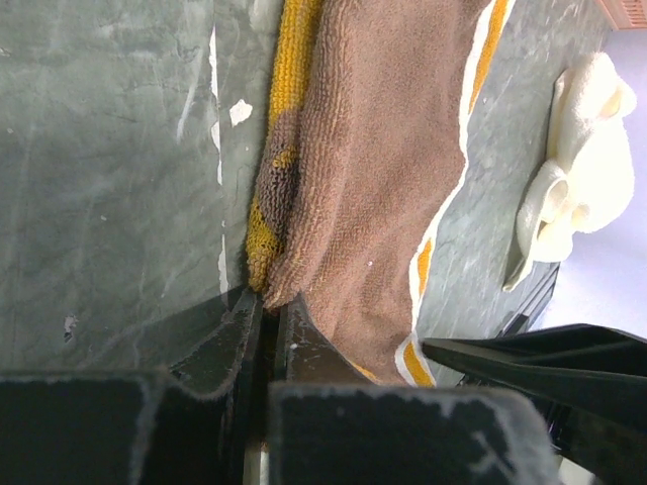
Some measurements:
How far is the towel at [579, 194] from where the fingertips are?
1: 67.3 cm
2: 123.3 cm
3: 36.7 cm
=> 3
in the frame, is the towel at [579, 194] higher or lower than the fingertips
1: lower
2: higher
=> 2
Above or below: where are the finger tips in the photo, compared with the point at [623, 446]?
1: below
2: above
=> 2
